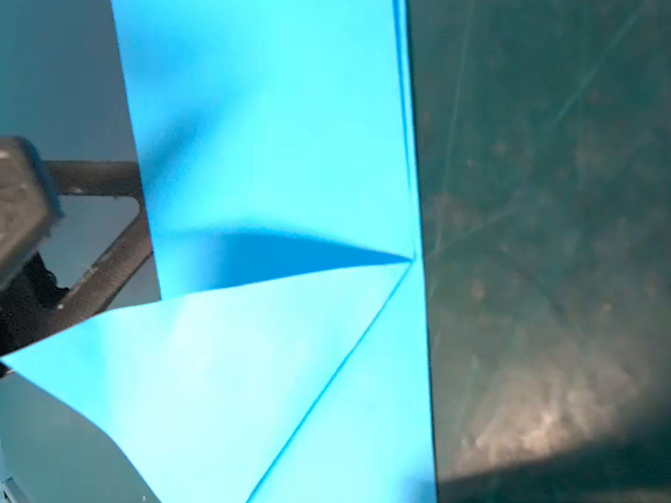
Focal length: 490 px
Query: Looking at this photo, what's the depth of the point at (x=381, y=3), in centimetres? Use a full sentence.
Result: The estimated depth of the point at (x=381, y=3) from the camera is 8.9 cm.
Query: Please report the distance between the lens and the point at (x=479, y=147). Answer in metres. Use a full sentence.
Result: In camera coordinates, the point at (x=479, y=147) has a depth of 0.078 m.
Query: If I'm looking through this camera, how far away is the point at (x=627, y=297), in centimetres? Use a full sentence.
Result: The point at (x=627, y=297) appears at a camera distance of 6.2 cm.
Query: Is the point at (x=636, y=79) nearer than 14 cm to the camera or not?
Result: Yes
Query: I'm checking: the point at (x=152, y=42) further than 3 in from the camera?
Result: Yes
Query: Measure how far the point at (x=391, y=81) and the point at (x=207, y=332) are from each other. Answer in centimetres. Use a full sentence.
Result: A straight line from the point at (x=391, y=81) to the point at (x=207, y=332) would be 7.9 cm long.
